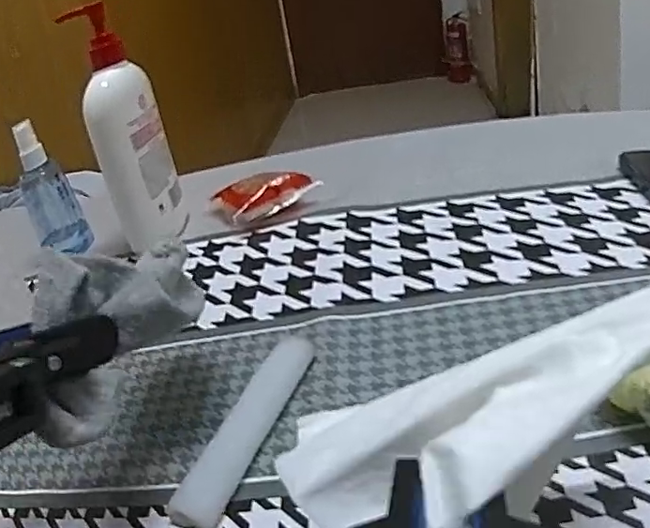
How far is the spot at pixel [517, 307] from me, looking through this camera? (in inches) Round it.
Around 11 inches.
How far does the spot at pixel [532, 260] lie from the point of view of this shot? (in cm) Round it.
Around 32 centimeters.
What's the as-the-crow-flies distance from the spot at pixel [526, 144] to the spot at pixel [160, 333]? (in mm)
Around 370 millimeters.
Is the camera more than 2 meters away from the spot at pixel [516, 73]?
Yes.
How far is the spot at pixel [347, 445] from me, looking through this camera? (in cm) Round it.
Around 13 centimeters.
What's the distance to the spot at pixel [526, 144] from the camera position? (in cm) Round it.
Around 48 centimeters.
